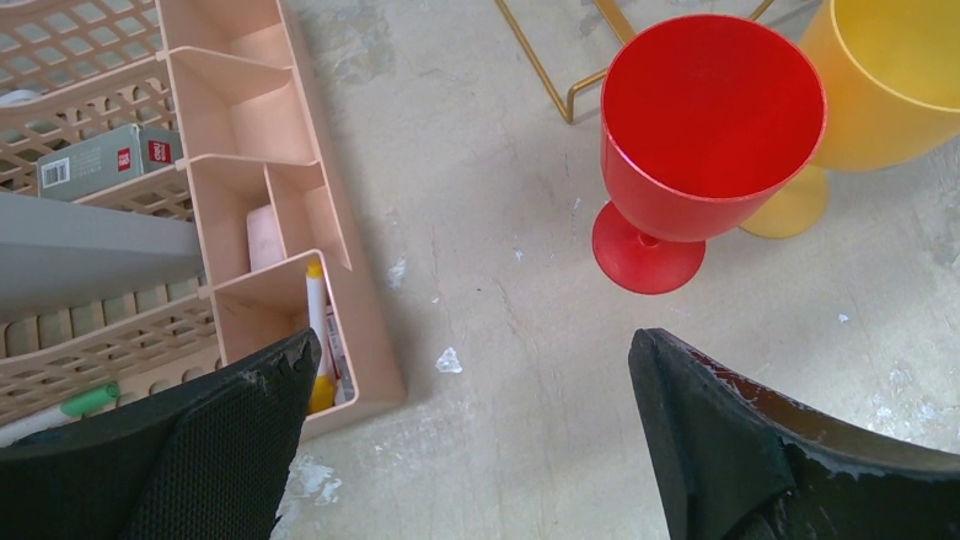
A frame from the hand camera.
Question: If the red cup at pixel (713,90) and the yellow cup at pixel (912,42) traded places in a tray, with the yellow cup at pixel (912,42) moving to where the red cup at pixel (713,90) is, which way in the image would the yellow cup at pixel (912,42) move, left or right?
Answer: left

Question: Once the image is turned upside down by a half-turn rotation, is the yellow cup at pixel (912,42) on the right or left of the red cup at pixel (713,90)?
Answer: left

